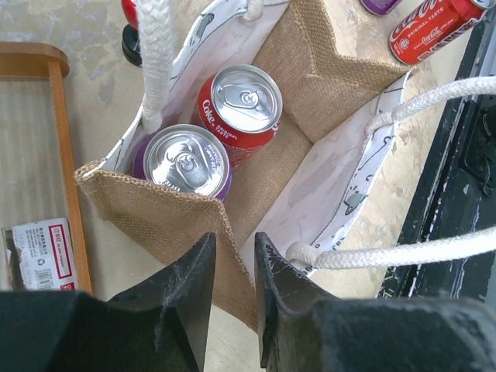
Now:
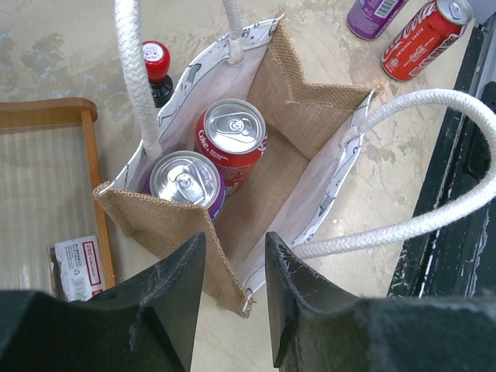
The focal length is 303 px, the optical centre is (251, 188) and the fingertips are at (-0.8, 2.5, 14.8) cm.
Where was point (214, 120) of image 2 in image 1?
[223, 89]
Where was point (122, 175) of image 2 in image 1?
[114, 153]
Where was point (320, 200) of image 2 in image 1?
[342, 194]
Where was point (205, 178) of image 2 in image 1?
[211, 160]
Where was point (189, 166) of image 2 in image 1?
[192, 144]
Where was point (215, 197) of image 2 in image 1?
[222, 184]
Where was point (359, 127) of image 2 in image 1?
[394, 113]
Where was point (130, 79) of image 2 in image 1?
[148, 21]
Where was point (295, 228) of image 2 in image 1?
[308, 222]
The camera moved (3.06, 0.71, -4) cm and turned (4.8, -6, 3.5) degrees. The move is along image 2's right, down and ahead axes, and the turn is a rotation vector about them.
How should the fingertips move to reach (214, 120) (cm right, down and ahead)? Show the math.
Match in image 1: (223, 89)
Lens distortion: small
Without the rotation = (223, 89) rotated by (-4.8, 6, -3.5) degrees = (250, 118)
Parallax in x = 250 - 214 = 36 px
Pixels from centre = 250 - 251 = -1 px
Depth = (focal length * move right - pixels from centre * move ahead) / parallax = (303 * 3.06 - (-1) * (-4)) / 36 = (927.18 - 4) / 36 = 923.18 / 36 = 25.6 cm
Right of the camera = (x - centre x) * depth / focal length = (214 - 251) * 25.6 / 303 = -3.1 cm
Down from the camera = (y - centre y) * depth / focal length = (120 - 188) * 25.6 / 303 = -5.7 cm
Offset = (right, down, depth) - fingertips = (-3.1, -5.7, 25.6) - (-0.8, 2.5, 14.8) = (-2.3, -8.2, 10.8) cm
If I closed now, would that point be between the fingertips? no
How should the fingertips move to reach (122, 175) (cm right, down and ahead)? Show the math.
Match in image 1: (114, 153)
Lens distortion: small
Without the rotation = (114, 153) rotated by (-4.8, 6, -3.5) degrees = (150, 187)
Parallax in x = 150 - 122 = 28 px
Pixels from centre = 150 - 251 = -101 px
Depth = (focal length * move right - pixels from centre * move ahead) / parallax = (303 * 3.06 - (-101) * (-4)) / 28 = (927.18 - 404) / 28 = 523.18 / 28 = 18.7 cm
Right of the camera = (x - centre x) * depth / focal length = (122 - 251) * 18.7 / 303 = -8.0 cm
Down from the camera = (y - centre y) * depth / focal length = (175 - 188) * 18.7 / 303 = -0.8 cm
Offset = (right, down, depth) - fingertips = (-8.0, -0.8, 18.7) - (-0.8, 2.5, 14.8) = (-7.2, -3.3, 3.9) cm
If I closed now, would that point be between the fingertips? no
